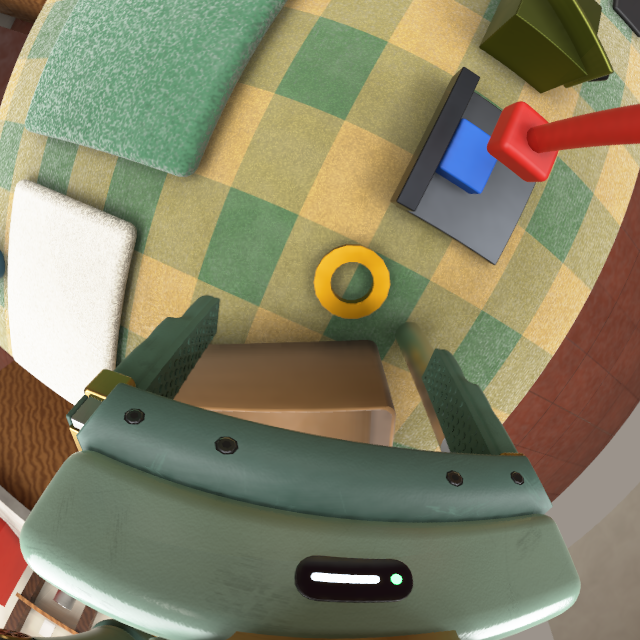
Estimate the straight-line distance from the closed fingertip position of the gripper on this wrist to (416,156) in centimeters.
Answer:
20.2

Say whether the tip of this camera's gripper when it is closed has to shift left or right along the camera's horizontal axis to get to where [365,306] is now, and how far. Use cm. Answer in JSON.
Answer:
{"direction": "right", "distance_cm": 4.5}

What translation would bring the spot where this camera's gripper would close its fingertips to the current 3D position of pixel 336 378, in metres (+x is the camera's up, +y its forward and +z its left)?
(-0.043, 0.126, -0.012)

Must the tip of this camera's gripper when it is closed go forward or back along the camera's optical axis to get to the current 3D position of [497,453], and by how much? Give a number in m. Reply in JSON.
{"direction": "back", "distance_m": 0.066}

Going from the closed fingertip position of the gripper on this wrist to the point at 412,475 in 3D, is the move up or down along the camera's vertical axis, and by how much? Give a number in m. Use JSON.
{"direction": "down", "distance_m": 0.023}

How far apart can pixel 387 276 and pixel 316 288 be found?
7.5 cm

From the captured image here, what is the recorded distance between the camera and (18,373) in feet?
3.302

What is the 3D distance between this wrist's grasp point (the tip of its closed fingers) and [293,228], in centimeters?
19.4

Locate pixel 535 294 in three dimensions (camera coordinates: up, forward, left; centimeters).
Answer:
(3.3, 32.6, -27.5)

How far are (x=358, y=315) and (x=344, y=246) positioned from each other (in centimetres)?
7.6

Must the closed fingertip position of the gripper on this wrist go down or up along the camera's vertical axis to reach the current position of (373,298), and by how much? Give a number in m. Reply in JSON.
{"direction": "up", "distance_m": 0.033}

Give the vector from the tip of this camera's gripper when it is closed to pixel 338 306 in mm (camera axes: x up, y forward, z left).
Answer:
(25, 175, -16)

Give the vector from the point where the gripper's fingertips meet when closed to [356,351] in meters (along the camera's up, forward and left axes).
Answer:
(-0.023, 0.173, -0.035)

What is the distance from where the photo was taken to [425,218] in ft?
0.938

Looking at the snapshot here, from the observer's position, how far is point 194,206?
0.999ft

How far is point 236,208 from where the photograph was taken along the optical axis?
1.001 ft

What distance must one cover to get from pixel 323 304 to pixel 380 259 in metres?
0.077

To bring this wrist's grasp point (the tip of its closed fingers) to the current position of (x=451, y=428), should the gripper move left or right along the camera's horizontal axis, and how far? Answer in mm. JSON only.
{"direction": "right", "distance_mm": 51}

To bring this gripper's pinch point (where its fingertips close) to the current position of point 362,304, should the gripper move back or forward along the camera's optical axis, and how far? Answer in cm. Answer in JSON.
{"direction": "forward", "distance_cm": 17.3}

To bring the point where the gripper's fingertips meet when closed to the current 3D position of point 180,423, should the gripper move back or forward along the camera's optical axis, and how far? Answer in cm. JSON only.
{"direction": "back", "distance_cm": 9.6}
